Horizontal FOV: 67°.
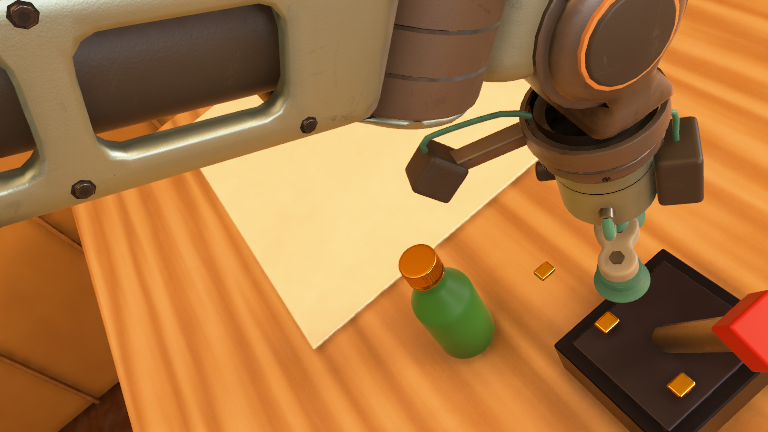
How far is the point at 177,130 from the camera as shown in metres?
0.161

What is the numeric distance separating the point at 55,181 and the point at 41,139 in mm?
12

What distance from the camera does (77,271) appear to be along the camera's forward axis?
149.6 centimetres

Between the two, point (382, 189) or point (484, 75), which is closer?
point (484, 75)

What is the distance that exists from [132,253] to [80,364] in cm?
102.0

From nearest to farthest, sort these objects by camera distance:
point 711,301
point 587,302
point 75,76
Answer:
1. point 75,76
2. point 711,301
3. point 587,302

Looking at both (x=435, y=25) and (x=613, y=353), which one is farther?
(x=613, y=353)

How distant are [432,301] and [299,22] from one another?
13.60 inches

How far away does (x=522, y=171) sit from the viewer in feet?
2.072

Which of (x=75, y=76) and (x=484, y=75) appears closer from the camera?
(x=75, y=76)

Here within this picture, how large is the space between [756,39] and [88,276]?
1508 mm

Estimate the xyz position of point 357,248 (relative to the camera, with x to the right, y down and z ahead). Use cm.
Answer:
(-3.0, 3.7, 66.3)

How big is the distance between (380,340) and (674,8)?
435mm

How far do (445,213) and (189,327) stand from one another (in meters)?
0.337

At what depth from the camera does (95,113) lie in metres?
0.150

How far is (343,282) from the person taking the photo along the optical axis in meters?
0.642

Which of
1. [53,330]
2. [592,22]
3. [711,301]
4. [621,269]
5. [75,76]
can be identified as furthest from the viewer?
[53,330]

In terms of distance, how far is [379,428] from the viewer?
1.743 ft

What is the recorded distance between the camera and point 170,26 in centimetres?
14.9

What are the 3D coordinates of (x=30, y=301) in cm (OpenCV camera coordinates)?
(-88.9, 21.5, 147.3)

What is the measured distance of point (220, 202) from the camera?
0.823 meters

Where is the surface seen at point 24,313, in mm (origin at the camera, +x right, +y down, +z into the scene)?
(-909, 247, 1481)

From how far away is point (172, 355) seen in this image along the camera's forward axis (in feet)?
2.260
